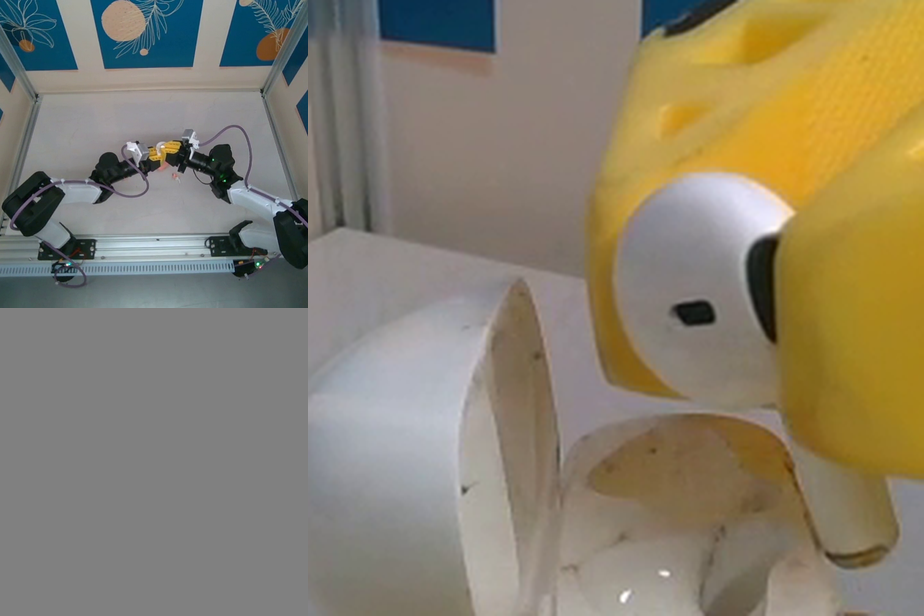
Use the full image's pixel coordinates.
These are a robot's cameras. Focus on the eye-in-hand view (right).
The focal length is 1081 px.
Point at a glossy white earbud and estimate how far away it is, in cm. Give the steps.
Pixel: (689, 285)
Edges: (690, 399), (707, 177)
Size in the image = sqrt((707 - 690)^2 + (399 - 177)^2) = 223 px
Actual size ≈ 1.5 cm
Depth = focal length * actual size / size in the image = 1081 * 1.5 / 223 = 7.3 cm
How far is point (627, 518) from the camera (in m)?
0.079
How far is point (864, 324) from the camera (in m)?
0.061
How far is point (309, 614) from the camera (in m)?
0.404
